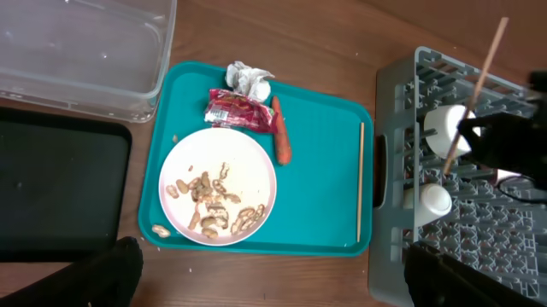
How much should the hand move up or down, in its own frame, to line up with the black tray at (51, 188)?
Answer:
down 137 mm
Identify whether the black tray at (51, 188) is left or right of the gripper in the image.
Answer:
left
